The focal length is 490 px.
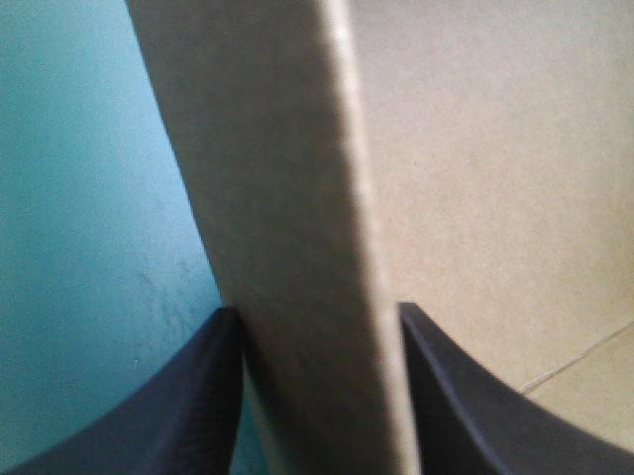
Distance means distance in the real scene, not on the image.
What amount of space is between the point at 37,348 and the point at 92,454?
0.915 feet

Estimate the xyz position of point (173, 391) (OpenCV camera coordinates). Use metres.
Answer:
(-0.023, 0.029, 0.081)

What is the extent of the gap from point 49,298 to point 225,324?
256 mm

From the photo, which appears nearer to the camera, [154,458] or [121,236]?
[154,458]

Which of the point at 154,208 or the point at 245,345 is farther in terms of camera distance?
the point at 154,208

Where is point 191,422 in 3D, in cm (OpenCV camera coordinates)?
(-1.8, 3.2, 7.5)

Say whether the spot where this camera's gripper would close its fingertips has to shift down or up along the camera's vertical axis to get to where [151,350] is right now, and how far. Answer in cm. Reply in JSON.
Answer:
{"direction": "down", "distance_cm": 5.6}

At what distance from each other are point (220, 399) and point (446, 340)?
45mm

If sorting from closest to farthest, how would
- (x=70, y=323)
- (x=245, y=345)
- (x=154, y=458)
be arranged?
1. (x=154, y=458)
2. (x=245, y=345)
3. (x=70, y=323)

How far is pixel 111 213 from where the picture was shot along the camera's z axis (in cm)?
34.0

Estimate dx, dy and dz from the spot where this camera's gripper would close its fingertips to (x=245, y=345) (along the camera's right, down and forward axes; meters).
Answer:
(-0.018, 0.002, 0.003)

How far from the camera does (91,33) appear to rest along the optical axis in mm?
387

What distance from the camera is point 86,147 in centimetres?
35.3

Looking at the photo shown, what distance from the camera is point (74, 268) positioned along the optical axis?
1.054 ft

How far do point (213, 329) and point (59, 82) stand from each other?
1.096ft

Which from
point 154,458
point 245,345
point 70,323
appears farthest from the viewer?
point 70,323

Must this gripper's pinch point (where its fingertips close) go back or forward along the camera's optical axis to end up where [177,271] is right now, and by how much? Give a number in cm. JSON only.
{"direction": "forward", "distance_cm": 21.6}

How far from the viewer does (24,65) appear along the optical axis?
14.34 inches

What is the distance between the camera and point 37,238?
0.323 metres

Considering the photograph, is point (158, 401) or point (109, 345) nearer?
point (158, 401)

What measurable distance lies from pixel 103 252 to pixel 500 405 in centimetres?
30.5

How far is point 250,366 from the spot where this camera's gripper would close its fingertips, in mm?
20

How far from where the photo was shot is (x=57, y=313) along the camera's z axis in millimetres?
310

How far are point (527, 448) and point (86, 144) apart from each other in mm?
356

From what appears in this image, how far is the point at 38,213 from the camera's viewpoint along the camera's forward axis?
0.329 meters

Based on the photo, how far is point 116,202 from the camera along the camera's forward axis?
0.344 metres

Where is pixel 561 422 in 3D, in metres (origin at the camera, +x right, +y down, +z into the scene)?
(0.034, 0.029, 0.069)
